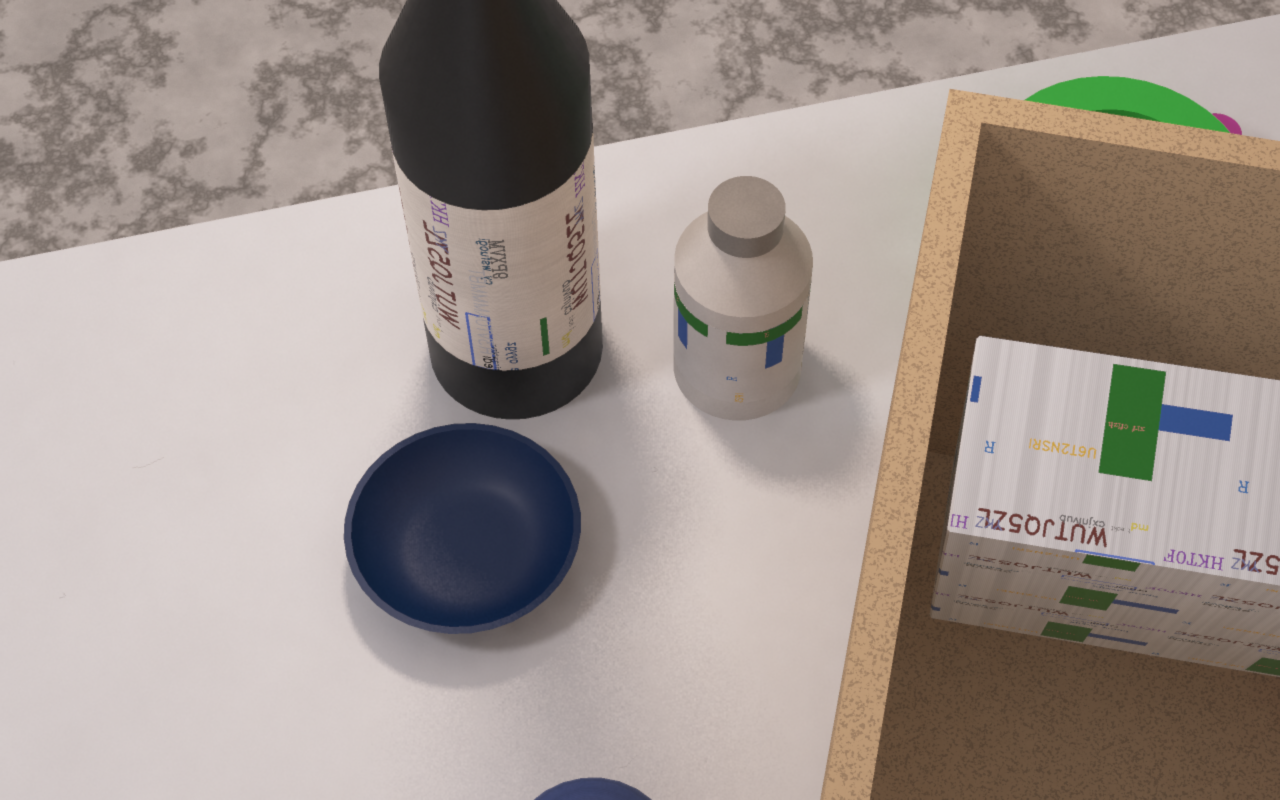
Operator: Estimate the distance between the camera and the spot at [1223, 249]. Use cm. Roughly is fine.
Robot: About 70 cm.
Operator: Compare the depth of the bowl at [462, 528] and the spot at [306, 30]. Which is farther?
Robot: The spot at [306, 30] is deeper.
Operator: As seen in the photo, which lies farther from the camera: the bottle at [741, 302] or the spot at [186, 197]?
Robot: The spot at [186, 197].
